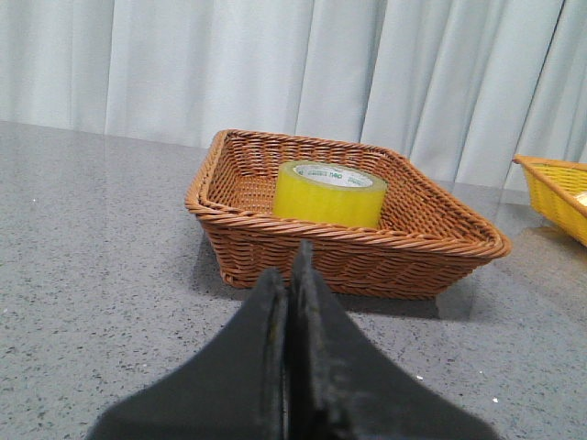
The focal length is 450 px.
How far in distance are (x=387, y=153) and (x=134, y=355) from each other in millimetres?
442

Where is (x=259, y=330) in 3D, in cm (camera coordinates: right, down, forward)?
(-0.6, 2.3, 8.1)

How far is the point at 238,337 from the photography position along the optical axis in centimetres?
7.9

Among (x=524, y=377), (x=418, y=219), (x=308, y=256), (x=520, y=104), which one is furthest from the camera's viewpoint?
(x=520, y=104)

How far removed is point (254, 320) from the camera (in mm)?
86

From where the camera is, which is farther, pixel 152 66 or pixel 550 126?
pixel 550 126

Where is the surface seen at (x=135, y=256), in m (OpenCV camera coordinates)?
(-0.128, 0.046, 0.364)

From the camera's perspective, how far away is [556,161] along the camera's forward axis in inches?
26.43

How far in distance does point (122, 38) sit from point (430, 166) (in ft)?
1.849

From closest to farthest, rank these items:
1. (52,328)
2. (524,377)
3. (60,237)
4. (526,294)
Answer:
(52,328)
(524,377)
(60,237)
(526,294)

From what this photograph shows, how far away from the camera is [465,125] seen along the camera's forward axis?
31.95 inches

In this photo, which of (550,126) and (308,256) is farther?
(550,126)

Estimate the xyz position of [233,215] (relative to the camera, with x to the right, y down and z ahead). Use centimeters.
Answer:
(-3.9, 1.1, 29.2)

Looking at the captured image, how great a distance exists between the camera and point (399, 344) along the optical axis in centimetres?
30.2

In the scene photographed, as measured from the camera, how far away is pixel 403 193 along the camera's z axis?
511 mm

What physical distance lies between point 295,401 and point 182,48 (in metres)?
0.723

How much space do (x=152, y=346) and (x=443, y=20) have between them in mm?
690

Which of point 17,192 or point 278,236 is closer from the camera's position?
point 278,236

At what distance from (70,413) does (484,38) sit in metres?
0.791

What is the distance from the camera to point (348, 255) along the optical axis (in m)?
0.314

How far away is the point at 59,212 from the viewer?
1.409ft

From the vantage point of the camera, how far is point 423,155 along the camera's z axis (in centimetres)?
81.0

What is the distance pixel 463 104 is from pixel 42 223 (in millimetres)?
682
